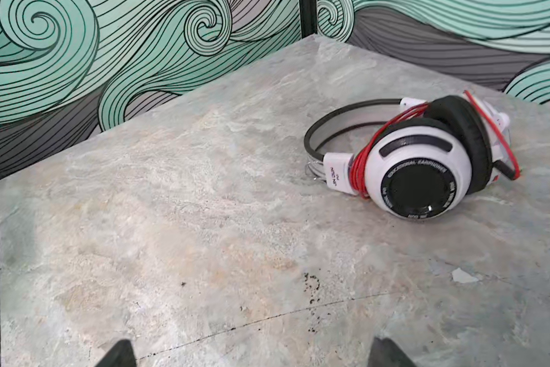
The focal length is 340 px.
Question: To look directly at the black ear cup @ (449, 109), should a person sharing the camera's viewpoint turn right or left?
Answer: Right

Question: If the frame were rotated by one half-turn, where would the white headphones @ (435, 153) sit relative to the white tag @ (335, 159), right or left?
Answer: Left

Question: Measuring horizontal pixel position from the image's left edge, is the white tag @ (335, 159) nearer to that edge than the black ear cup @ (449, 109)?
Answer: Yes

